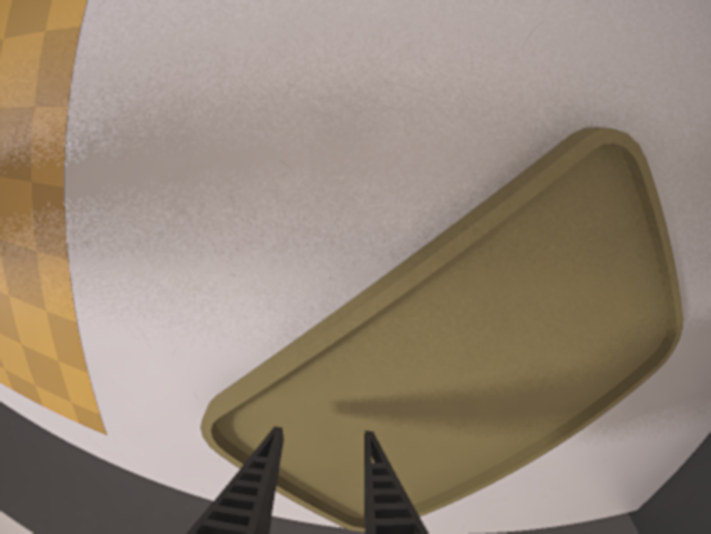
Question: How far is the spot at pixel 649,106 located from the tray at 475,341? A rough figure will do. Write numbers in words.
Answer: twelve centimetres

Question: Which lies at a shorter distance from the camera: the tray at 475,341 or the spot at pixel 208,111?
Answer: the spot at pixel 208,111

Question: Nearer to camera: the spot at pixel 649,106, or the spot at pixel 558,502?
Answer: the spot at pixel 649,106

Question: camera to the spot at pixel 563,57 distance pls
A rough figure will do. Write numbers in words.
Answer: ten centimetres

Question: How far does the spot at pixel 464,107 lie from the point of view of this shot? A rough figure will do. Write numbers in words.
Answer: ten centimetres

